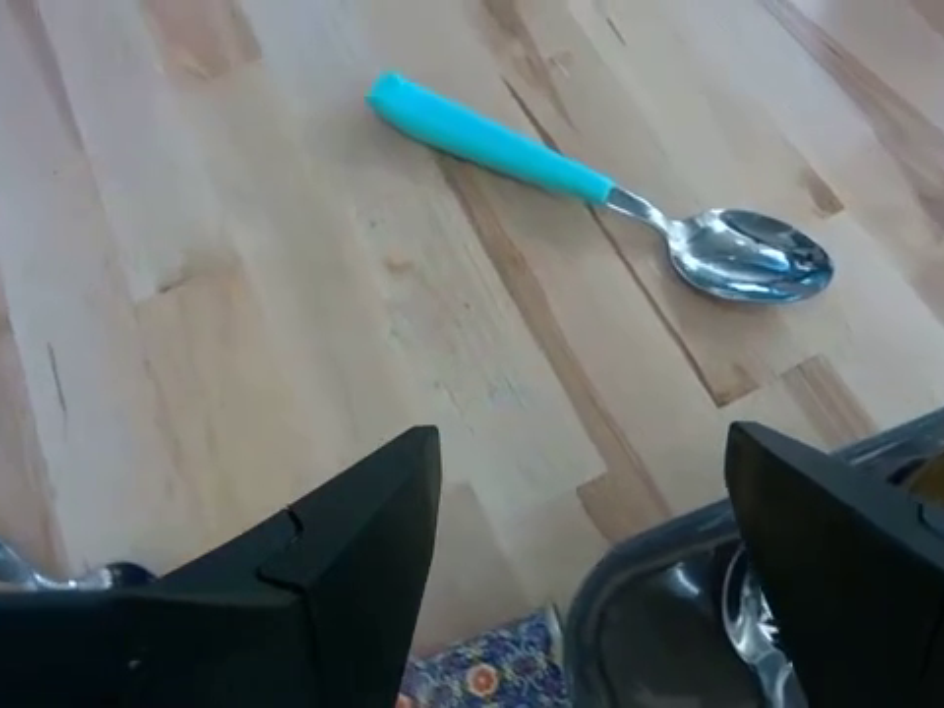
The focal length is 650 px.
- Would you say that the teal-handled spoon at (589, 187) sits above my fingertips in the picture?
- yes
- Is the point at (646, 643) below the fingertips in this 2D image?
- yes
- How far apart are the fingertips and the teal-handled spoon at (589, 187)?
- 15.6 centimetres
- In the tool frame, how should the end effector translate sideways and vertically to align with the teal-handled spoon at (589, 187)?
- 0.9 centimetres to the right, then 2.7 centimetres up
